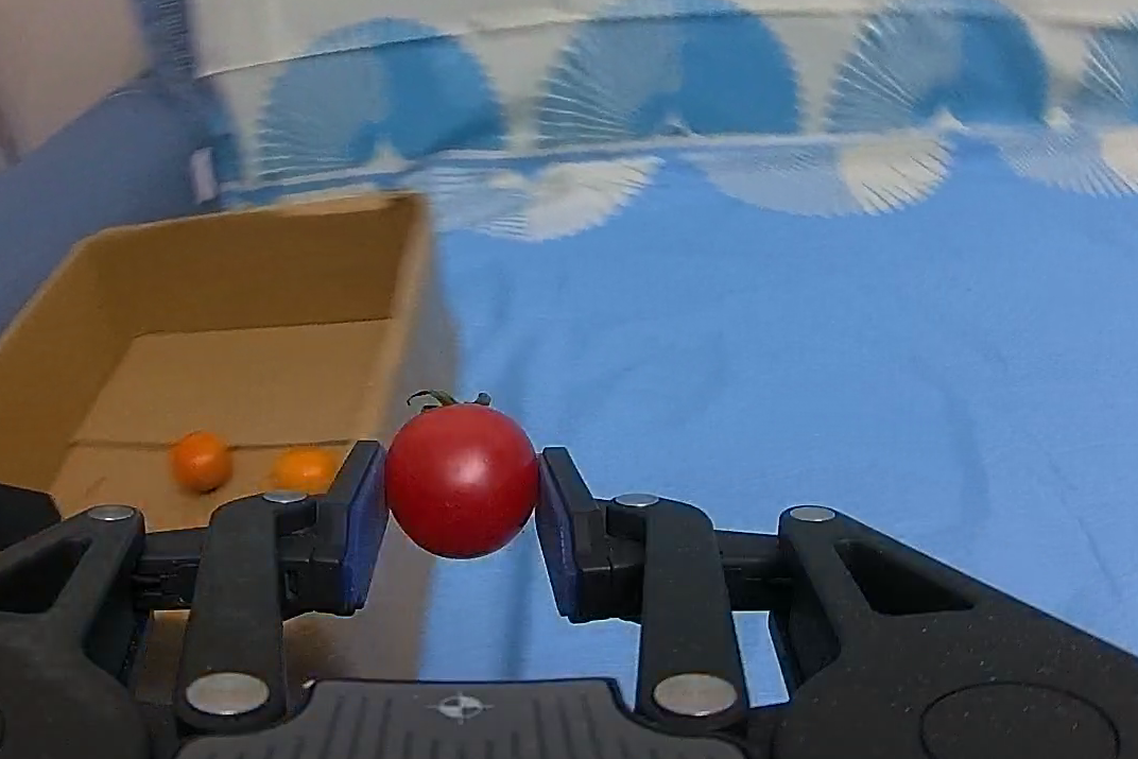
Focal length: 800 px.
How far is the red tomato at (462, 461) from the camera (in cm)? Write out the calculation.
True span ≈ 2.7 cm
Edges: (454, 558), (468, 403)
Apparent span = √((468 − 454)² + (558 − 403)²) = 156 px
Depth = focal length × true span ÷ apparent span = 800 × 2.7 ÷ 156 = 13.8 cm
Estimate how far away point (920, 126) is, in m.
0.699
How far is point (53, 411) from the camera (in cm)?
50.5
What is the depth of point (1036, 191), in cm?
58.4
